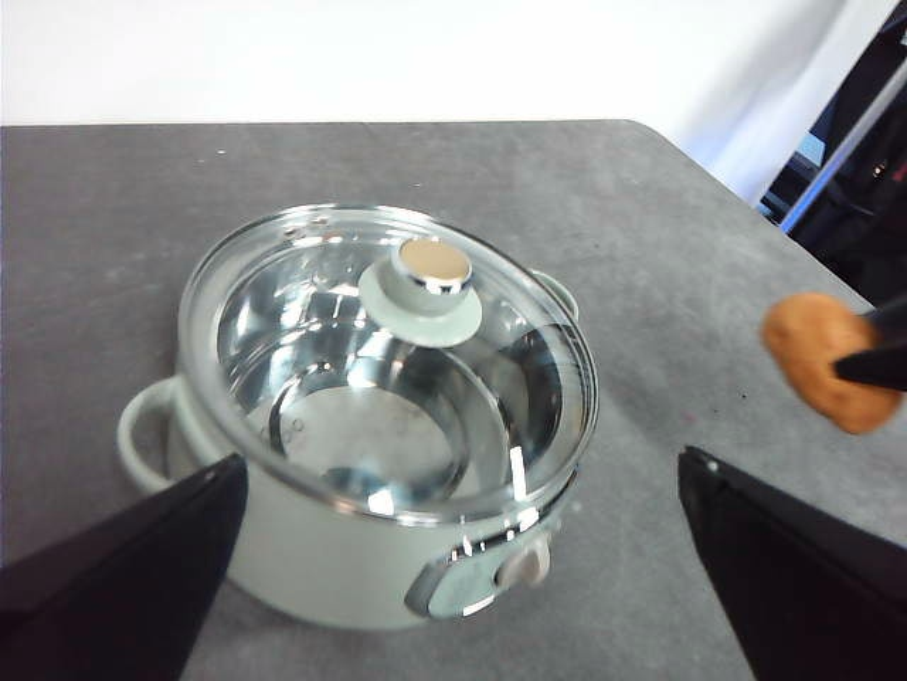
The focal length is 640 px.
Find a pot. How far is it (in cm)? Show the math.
Pixel: (282, 566)
Endpoints: (177, 325), (562, 515)
Span in the image = √((562 − 177)² + (515 − 325)²) = 429 px
Actual span ≈ 22.7 cm
Depth = focal length × actual span / span in the image = 640 × 22.7 / 429 = 33.9 cm
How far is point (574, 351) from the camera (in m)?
0.42
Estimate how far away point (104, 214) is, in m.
0.57
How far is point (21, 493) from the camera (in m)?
0.39
